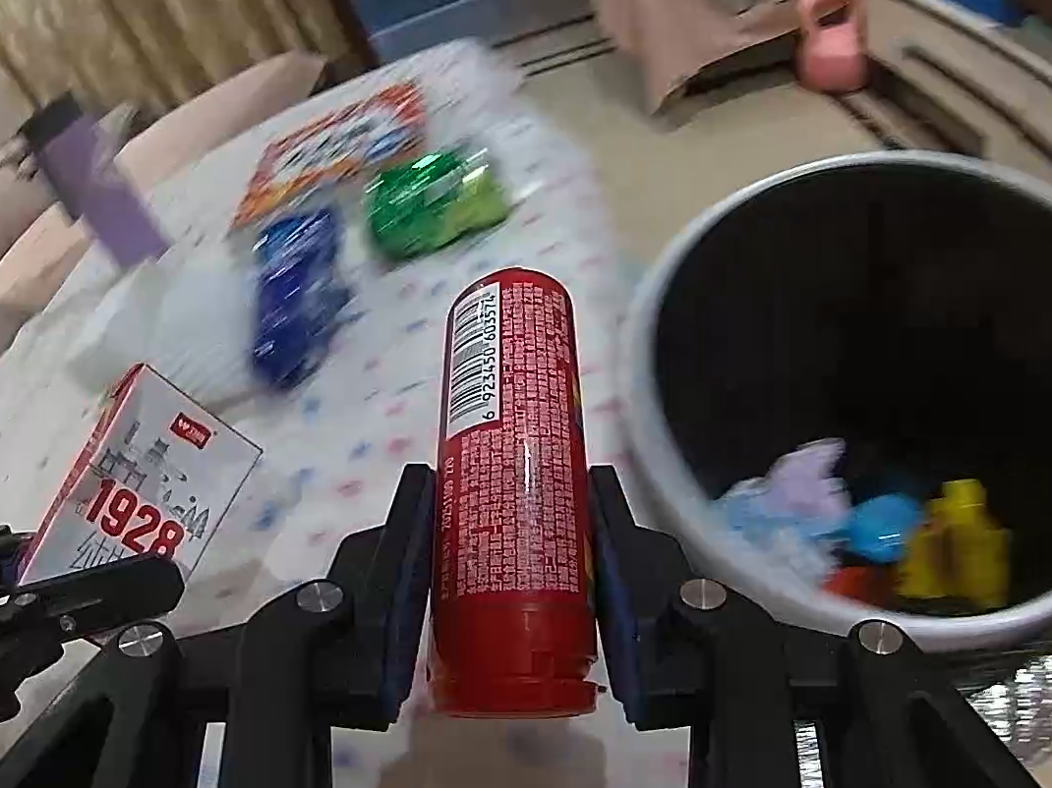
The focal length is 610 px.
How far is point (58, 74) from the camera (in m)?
1.990
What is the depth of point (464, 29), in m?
2.843
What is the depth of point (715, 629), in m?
0.067
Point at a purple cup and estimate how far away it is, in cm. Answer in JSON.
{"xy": [98, 183], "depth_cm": 45.9}
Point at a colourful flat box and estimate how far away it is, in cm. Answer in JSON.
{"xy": [344, 153], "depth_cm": 44.5}
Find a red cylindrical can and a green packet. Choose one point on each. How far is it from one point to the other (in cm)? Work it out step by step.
Red cylindrical can: pixel (506, 438), depth ≈ 10.1 cm
Green packet: pixel (438, 207), depth ≈ 33.2 cm
Difference in the image plane ≈ 9.2 cm
Depth difference = 33.2 − 10.1 = 23.1 cm
Distance = √(difference in the image plane² + depth difference²) = √(9.2² + 23.1²) = 24.9 cm
